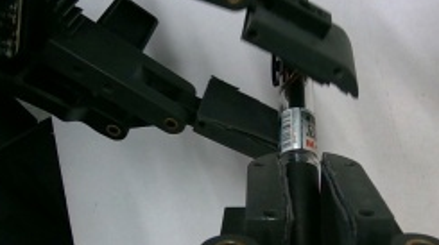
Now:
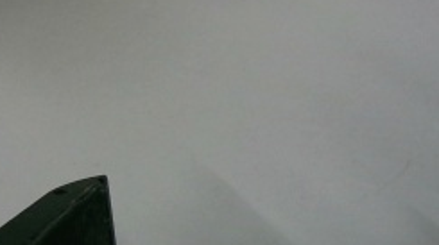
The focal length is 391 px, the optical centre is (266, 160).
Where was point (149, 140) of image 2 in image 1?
out of view
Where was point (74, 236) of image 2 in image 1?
on the gripper
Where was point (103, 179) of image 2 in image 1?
on the gripper
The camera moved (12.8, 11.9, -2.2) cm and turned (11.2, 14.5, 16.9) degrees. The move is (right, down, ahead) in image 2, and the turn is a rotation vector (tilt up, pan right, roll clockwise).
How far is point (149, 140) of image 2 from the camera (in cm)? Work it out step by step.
In image 1: out of view, so can't triangulate
Depth by eye ≈ 14.1 cm
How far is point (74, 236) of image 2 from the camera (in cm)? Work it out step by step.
In image 1: it moves with the camera, so can't triangulate
Depth by eye ≈ 7.2 cm
